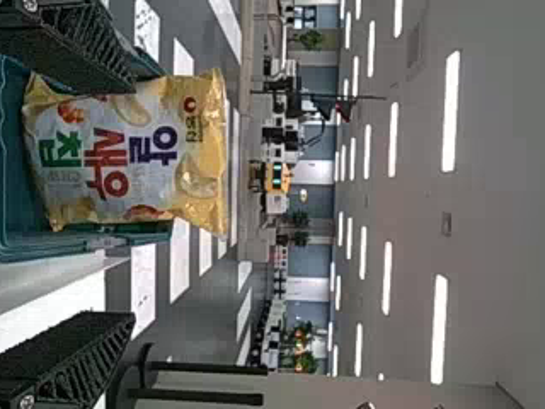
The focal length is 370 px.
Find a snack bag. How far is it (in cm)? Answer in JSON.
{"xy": [126, 150], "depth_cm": 39.8}
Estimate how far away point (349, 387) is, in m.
2.81
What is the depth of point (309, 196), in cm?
1319.3
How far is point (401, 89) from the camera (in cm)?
604.1
